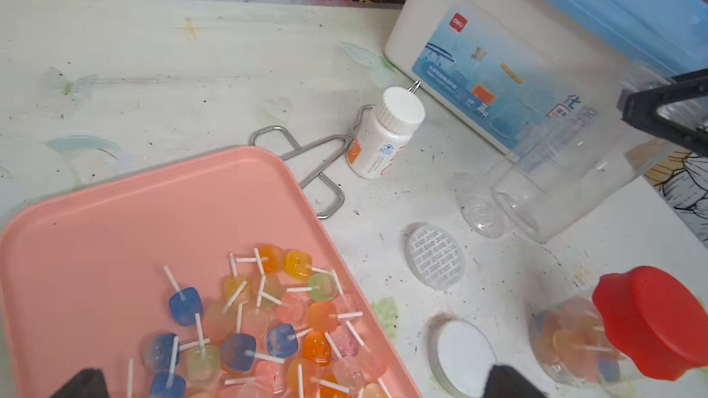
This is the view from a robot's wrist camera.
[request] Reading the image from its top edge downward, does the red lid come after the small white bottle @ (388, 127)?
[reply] Yes
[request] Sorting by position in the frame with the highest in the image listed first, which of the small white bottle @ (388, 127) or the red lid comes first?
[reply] The small white bottle
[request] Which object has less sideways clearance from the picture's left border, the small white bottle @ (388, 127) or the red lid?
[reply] The small white bottle
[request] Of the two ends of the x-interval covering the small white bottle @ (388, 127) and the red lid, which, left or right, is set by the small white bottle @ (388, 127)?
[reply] Left
